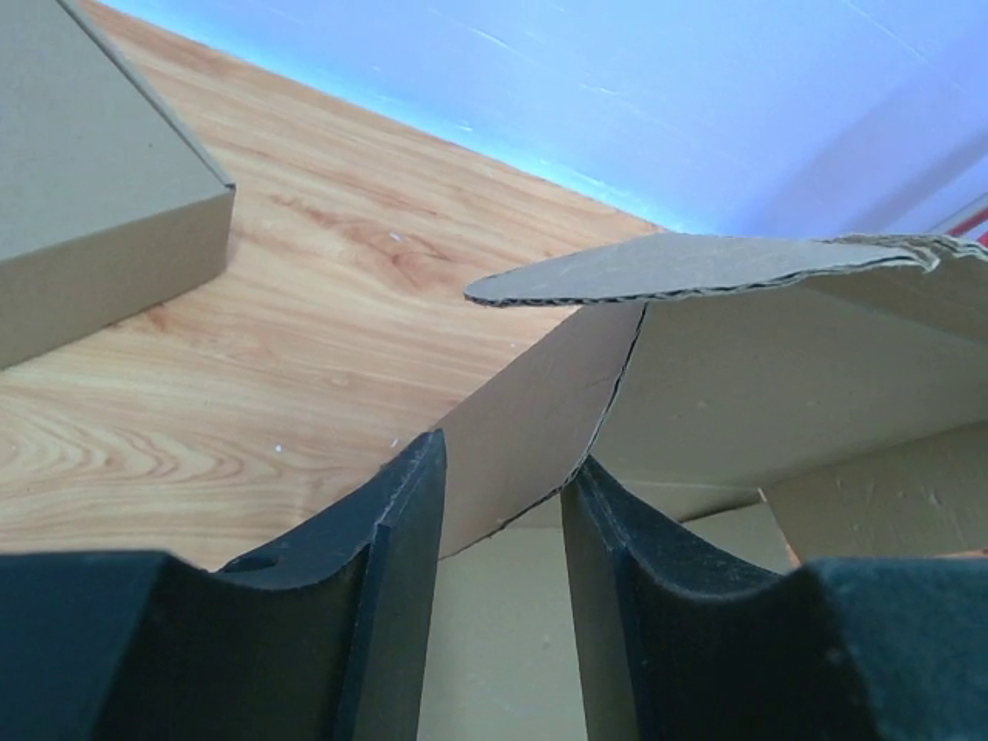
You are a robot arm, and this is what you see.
Could you tell me how far to the left or right the plain brown cardboard mailer box at (115, 204) is from the fingers?
a) left: 17.5cm b) right: 17.5cm
Answer: a)
How far to go forward till I'm level with the plain brown cardboard mailer box at (115, 204)?
a) 6.5cm b) 3.0cm c) 31.2cm d) 14.3cm
Answer: d)
